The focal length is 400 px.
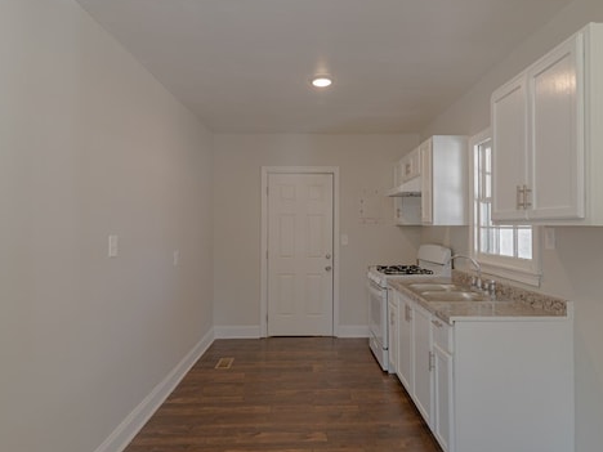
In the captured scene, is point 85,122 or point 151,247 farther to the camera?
point 151,247

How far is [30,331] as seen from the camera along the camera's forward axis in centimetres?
174

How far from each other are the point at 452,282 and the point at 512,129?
1873 millimetres

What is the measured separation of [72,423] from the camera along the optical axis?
2042 mm

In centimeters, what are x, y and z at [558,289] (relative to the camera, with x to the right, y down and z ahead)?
(142, 35, 216)

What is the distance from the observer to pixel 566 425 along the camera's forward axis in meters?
2.05

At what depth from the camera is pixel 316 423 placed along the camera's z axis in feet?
9.20

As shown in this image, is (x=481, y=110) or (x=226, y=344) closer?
(x=481, y=110)

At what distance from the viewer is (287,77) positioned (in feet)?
10.1

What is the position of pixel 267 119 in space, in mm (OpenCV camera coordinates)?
(-356, -1140, 4292)

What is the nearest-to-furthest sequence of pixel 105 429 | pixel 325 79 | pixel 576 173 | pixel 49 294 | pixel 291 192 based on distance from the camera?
pixel 576 173
pixel 49 294
pixel 105 429
pixel 325 79
pixel 291 192

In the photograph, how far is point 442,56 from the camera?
104 inches

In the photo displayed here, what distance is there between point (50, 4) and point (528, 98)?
7.43ft

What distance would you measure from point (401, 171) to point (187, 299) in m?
2.66

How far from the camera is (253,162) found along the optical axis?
4982 millimetres

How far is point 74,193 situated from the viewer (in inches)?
80.7

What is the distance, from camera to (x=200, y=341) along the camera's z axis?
4.38 metres

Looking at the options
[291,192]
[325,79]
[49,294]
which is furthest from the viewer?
[291,192]

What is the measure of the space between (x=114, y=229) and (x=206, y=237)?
222 cm

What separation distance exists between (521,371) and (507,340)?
0.57 ft

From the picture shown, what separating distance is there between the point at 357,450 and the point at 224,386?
4.64 feet

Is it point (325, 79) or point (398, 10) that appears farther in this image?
point (325, 79)

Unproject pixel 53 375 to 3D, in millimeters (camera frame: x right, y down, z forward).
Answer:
(-1137, 687, 1894)
